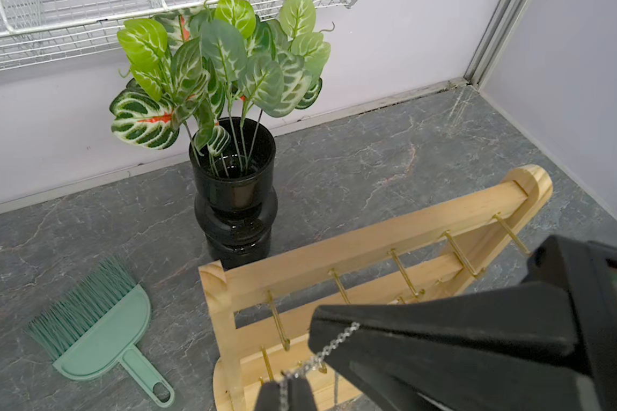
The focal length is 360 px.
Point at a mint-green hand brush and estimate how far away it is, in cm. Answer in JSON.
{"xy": [94, 325], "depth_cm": 44.1}
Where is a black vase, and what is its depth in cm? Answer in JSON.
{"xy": [236, 199], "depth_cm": 38.2}
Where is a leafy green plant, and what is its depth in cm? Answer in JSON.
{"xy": [212, 57], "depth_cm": 33.9}
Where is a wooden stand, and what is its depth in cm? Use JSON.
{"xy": [476, 222], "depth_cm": 23.6}
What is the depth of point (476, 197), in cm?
23.6
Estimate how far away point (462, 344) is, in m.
0.109
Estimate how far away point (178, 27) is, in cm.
30.9
